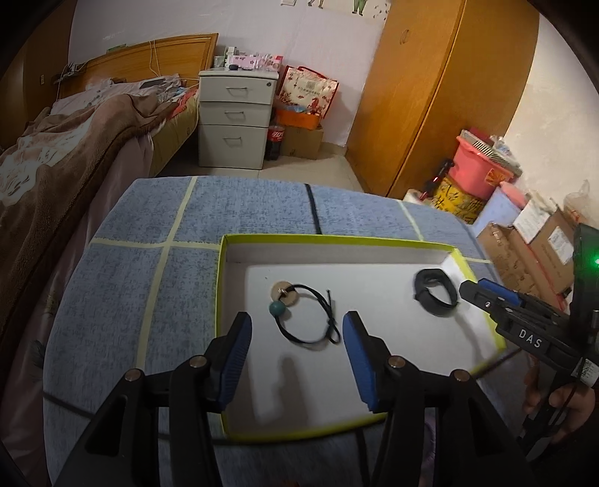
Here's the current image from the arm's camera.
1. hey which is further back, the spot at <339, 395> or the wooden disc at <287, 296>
The wooden disc at <287, 296>.
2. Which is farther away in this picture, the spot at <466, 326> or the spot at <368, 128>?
The spot at <368, 128>.
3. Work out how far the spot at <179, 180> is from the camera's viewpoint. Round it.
27 centimetres.
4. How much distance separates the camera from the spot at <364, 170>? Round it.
130 centimetres.
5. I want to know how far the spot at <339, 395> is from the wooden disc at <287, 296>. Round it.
9 centimetres.
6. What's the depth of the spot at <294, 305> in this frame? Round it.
19 centimetres.
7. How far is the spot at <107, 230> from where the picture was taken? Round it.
19 centimetres.
